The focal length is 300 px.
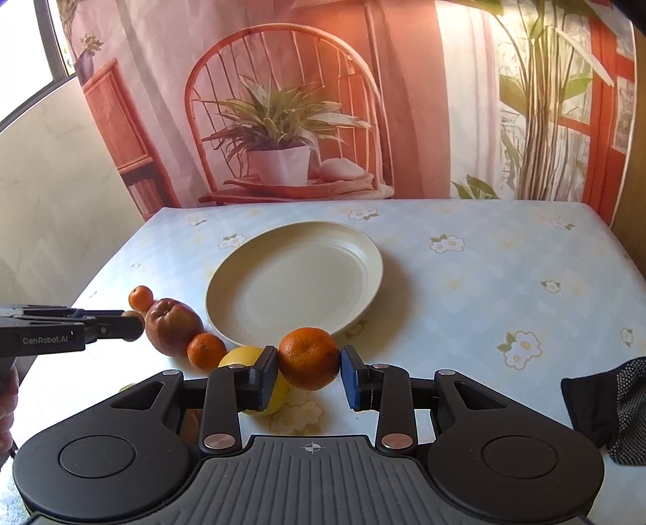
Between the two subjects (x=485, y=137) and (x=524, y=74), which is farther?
(x=485, y=137)

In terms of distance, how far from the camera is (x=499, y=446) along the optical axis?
1.92 inches

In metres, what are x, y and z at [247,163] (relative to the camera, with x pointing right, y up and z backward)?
(-0.130, 0.252, -0.597)

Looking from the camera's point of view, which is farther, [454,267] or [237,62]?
[237,62]

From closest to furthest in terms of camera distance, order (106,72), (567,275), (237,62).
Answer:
(567,275), (237,62), (106,72)

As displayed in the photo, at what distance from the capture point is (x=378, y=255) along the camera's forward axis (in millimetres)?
310

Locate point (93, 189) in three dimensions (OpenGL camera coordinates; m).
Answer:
(-0.757, 0.327, -0.824)

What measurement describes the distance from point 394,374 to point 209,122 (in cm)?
62.2

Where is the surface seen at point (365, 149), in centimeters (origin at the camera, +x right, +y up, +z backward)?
(10.0, 23.8, -49.7)

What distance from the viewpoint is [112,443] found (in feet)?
0.16

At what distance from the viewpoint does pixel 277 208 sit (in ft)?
1.65

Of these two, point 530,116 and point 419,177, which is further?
point 419,177

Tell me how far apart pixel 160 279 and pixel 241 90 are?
0.37m

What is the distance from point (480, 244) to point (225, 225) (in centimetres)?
39.1

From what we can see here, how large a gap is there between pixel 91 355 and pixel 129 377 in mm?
105

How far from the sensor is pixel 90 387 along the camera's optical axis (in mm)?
296

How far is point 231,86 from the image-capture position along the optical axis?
468mm

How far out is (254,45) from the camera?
39.6 centimetres

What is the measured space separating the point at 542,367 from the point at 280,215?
0.42 m

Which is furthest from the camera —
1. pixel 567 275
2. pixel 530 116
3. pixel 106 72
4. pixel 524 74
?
pixel 106 72

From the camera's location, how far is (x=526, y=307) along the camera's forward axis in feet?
0.81

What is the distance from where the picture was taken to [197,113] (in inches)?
20.83

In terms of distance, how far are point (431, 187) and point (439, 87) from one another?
196mm
